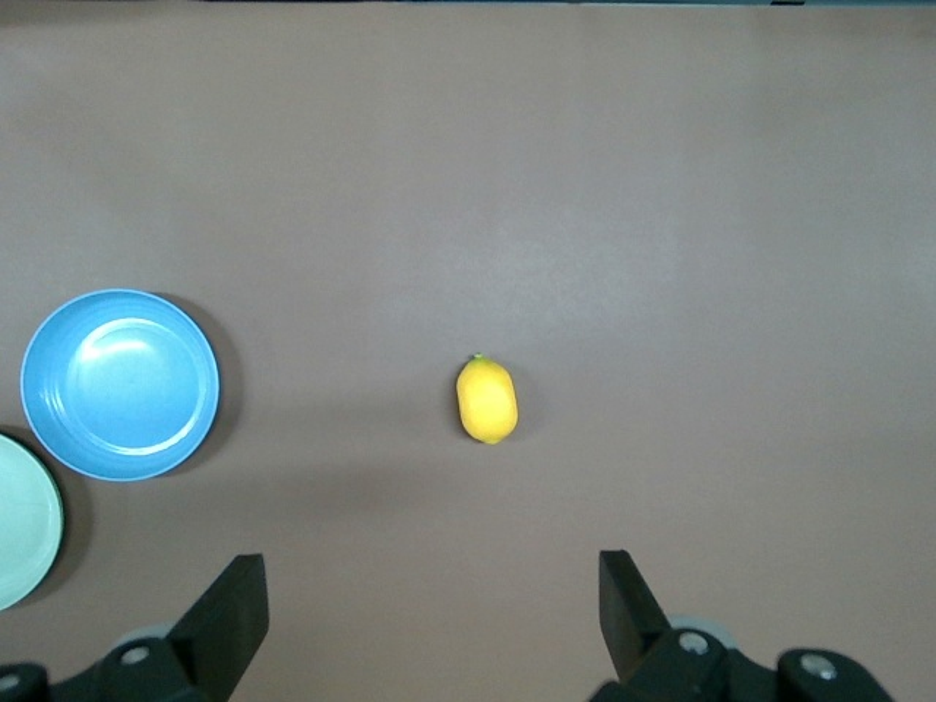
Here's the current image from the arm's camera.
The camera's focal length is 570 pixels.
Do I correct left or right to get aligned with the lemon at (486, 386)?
right

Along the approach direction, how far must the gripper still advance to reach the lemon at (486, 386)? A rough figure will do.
0.39 m

